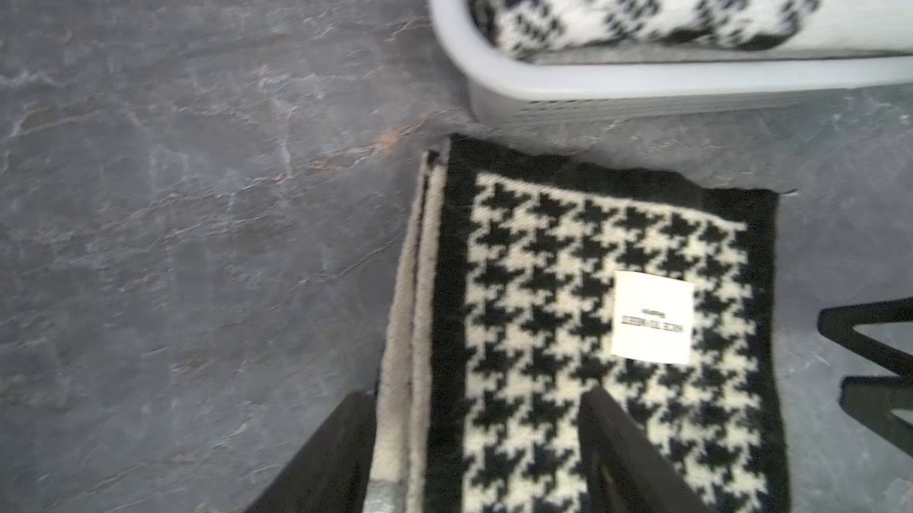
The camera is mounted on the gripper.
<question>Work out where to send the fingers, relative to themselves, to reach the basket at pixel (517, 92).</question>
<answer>right by 1.9 cm; up by 6.6 cm; forward by 7.8 cm</answer>
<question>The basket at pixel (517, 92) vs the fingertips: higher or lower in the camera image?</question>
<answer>higher</answer>
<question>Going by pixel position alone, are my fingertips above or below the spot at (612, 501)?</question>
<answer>above</answer>
